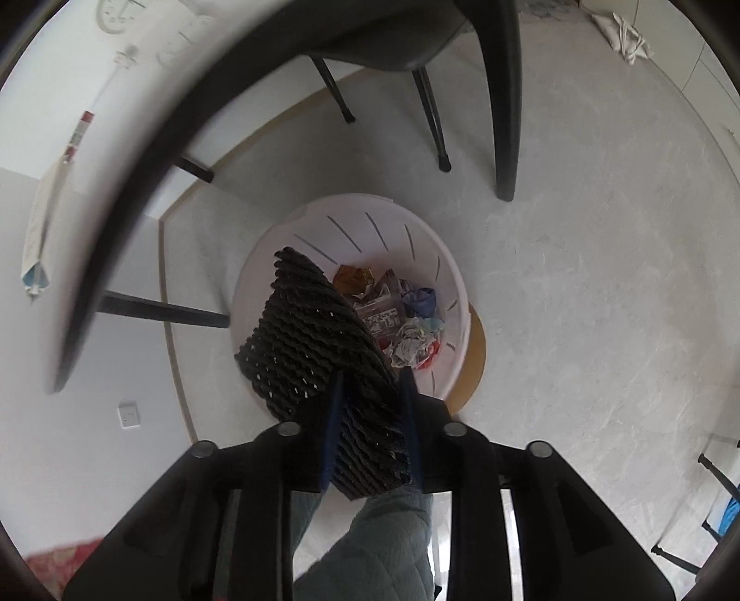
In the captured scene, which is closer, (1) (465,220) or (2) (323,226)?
(2) (323,226)

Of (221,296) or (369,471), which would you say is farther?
(221,296)

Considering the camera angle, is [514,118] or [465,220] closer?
[514,118]

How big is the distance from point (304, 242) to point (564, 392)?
2.435 feet

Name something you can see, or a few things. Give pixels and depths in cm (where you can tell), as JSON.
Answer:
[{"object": "floor", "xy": [577, 277], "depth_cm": 62.7}, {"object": "round white bin", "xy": [361, 217], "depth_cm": 29.3}, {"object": "dark mat", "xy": [305, 351]}]

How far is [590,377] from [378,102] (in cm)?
113.6

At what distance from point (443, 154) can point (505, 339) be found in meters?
0.530

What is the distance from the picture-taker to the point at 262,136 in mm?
1028

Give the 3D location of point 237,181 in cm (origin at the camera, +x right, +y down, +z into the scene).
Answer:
(-56.2, -52.4, 104.1)

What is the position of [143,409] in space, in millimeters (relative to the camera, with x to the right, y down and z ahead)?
(-1106, 515, 1003)

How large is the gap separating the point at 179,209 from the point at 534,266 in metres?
1.558

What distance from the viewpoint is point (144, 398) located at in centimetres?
101.0

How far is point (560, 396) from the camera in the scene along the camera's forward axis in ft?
2.029

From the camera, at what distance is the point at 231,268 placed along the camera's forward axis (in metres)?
1.004

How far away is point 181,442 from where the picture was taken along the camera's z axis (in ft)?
3.265

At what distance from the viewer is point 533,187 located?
2.232ft

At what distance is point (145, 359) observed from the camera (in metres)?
1.060

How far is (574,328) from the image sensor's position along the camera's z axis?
62.1 centimetres
